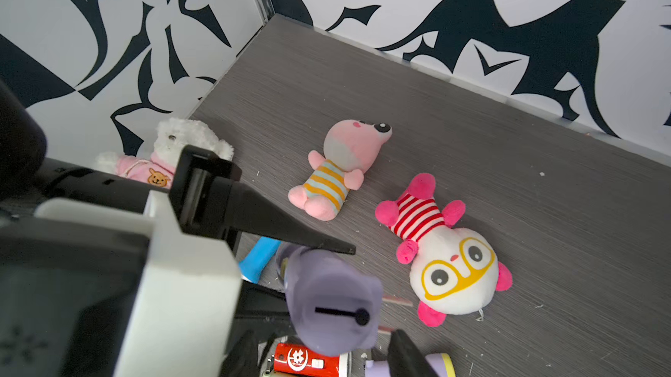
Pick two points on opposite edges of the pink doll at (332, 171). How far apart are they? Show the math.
Physical span ≈ 17.6 cm
Edges: (308, 213), (363, 121)
Span in pixels = √((363 − 308)² + (213 − 121)²) = 107 px
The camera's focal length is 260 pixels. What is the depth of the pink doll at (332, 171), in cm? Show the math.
Distance = focal length × physical span ÷ span in pixels = 260 × 17.6 ÷ 107 = 42.8 cm
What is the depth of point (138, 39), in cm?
52.7
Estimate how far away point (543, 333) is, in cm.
37.6
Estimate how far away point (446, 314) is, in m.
0.367
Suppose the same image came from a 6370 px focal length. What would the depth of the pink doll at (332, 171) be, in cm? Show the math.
Distance = focal length × physical span ÷ span in pixels = 6370 × 17.6 ÷ 107 = 1047.8 cm
